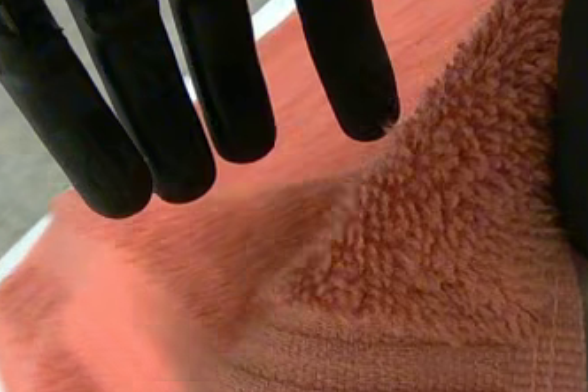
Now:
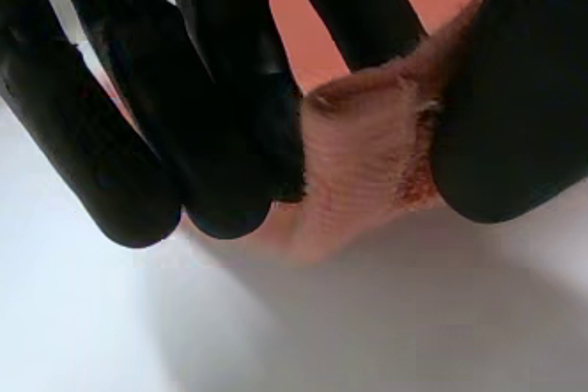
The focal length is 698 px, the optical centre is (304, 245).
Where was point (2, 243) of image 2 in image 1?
out of view
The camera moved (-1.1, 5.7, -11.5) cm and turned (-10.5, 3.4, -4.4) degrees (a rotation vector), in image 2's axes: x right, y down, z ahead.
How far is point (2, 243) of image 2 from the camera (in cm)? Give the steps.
Match in image 1: out of view, so can't triangulate
Depth ≈ 41.7 cm
